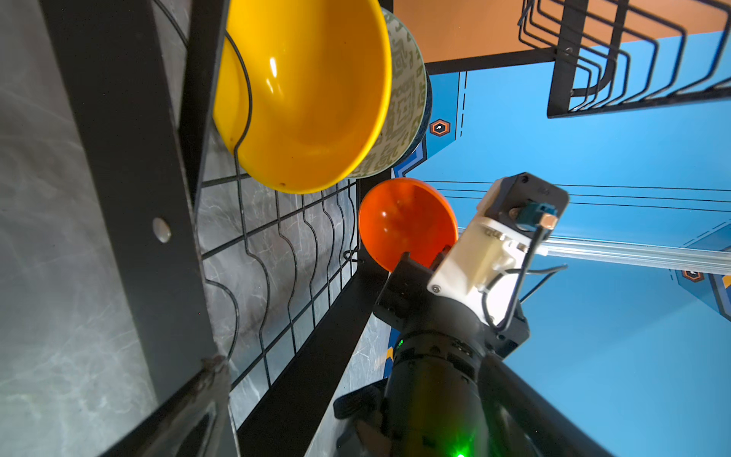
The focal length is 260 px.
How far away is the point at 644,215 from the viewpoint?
0.637 m

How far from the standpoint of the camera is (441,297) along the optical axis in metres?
0.183

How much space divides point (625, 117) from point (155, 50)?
661 millimetres

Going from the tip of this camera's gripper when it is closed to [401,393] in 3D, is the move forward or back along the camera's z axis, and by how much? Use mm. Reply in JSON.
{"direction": "forward", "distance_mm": 41}

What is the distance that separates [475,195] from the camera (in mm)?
734

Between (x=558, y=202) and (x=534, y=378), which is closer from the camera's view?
(x=558, y=202)

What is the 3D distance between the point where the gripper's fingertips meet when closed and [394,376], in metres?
0.069

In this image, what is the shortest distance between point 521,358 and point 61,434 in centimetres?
90.1

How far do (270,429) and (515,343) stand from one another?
0.201m

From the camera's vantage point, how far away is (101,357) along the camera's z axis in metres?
0.124

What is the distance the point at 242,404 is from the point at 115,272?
15.1 centimetres

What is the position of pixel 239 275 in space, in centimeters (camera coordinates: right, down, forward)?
(-9.1, 3.7, 20.0)

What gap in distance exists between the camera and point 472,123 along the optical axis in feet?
1.746

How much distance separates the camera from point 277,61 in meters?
0.152

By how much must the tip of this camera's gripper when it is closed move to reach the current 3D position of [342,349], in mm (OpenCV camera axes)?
(-14, 72, 176)

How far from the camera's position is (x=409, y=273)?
0.198 metres

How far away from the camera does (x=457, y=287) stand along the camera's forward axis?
0.176 metres

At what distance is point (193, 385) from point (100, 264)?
89mm

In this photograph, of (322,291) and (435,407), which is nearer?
(435,407)

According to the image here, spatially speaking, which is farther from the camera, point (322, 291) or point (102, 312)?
point (322, 291)

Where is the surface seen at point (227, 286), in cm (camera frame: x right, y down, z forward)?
(-9.6, 4.4, 19.1)

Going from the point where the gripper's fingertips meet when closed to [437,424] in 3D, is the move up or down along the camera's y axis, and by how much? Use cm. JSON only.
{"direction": "down", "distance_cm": 3.6}

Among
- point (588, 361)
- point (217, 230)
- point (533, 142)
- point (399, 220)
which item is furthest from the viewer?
point (588, 361)

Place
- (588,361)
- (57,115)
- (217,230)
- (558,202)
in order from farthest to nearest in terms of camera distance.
1. (588,361)
2. (217,230)
3. (558,202)
4. (57,115)

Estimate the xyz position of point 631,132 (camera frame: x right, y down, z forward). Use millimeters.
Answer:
(505, -157, 469)

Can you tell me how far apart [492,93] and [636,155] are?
0.320 meters

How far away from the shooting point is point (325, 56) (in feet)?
0.475
